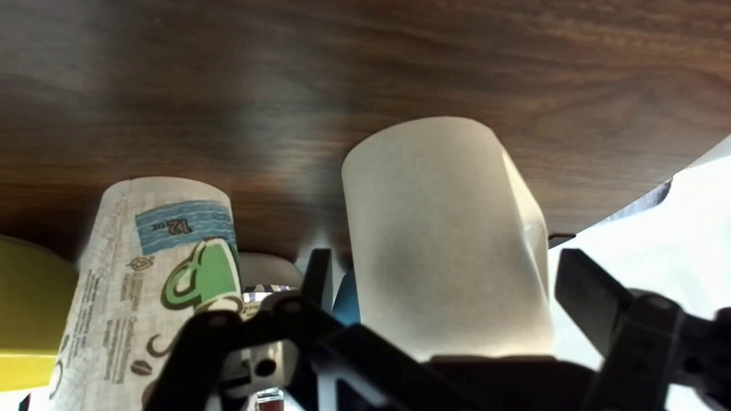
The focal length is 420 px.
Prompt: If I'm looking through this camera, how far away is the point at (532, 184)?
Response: 10.2 inches.

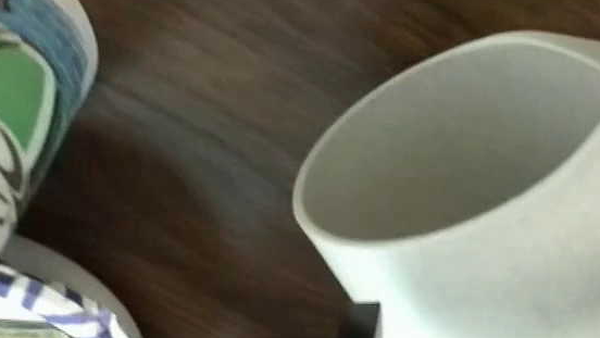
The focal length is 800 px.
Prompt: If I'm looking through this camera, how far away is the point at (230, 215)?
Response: 10.3 inches.

